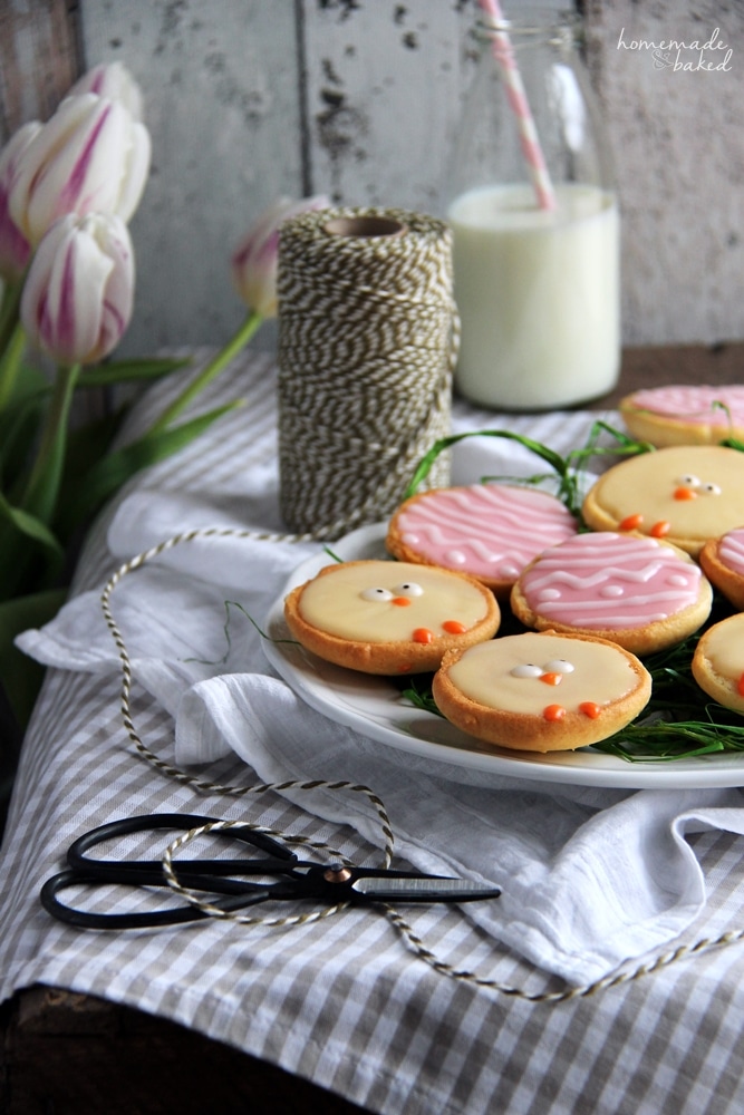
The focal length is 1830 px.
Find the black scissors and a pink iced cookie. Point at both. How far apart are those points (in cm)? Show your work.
Black scissors: at (234, 876), depth ≈ 54.2 cm
Pink iced cookie: at (614, 590), depth ≈ 60.4 cm
Difference in the image plane ≈ 14.7 cm
Depth difference = 60.4 − 54.2 = 6.2 cm
Distance = √(difference in the image plane² + depth difference²) = √(14.7² + 6.2²) = 16.0 cm
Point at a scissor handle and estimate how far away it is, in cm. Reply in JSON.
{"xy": [151, 917], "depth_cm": 51.8}
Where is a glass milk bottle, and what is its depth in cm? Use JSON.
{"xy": [532, 221], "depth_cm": 85.8}
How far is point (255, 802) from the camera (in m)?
0.581
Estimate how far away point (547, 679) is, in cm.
55.1
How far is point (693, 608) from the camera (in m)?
0.592
